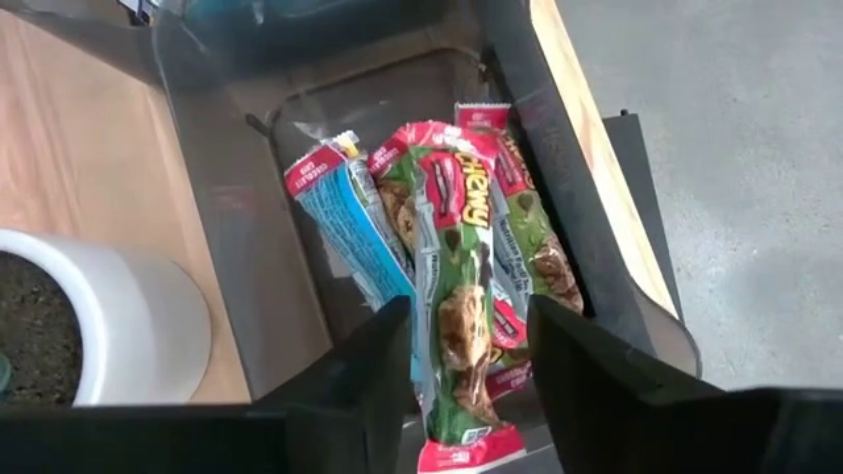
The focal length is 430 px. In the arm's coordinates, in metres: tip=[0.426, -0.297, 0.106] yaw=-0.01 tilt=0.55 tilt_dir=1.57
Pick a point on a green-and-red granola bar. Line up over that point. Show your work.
Green-and-red granola bar: at (460, 296)
Spot straight below the gripper: (456, 314)
Error right in the image ≈ 0.002 m
Error up in the image ≈ 0.006 m
Image right, in the arm's axes = (cos(yaw), sin(yaw)) = (cos(-0.01), sin(-0.01)) = (1.000, -0.010)
Image up, in the arm's axes = (-sin(yaw), cos(yaw)) = (0.010, 1.000)
Move = error right × image right + error up × image up = 0.002 × (1.000, -0.010) + 0.006 × (0.010, 1.000) = (0.002, 0.006) m
New position = tip + move = (0.426, -0.297) + (0.002, 0.006) = (0.428, -0.291) m
Distance to move = √(0.002² + 0.006²) = 0.006 m
Lined up before moving (within 0.02 m)? 0.006 < 0.02, so yes
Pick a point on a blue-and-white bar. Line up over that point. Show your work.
Blue-and-white bar: at (351, 216)
Spot straight below the gripper: (456, 314)
Error right in the image ≈ -0.043 m
Error up in the image ≈ 0.042 m
Image right, in the arm's axes = (cos(yaw), sin(yaw)) = (cos(-0.01), sin(-0.01)) = (1.000, -0.010)
Image up, in the arm's axes = (-sin(yaw), cos(yaw)) = (0.010, 1.000)
Move = error right × image right + error up × image up = -0.043 × (1.000, -0.010) + 0.042 × (0.010, 1.000) = (-0.043, 0.042) m
New position = tip + move = (0.426, -0.297) + (-0.043, 0.042) = (0.383, -0.255) m
Distance to move = √((-0.043)² + 0.042²) = 0.060 m
Lined up before moving (within 0.02 m)? 0.060 ≥ 0.02, so no
